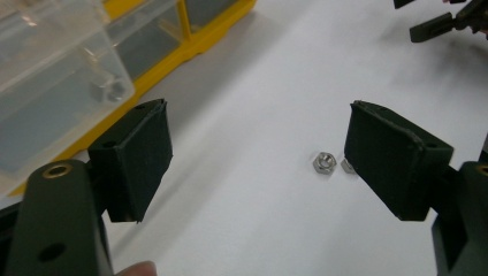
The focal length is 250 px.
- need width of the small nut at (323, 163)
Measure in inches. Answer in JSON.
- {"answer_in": 0.9}
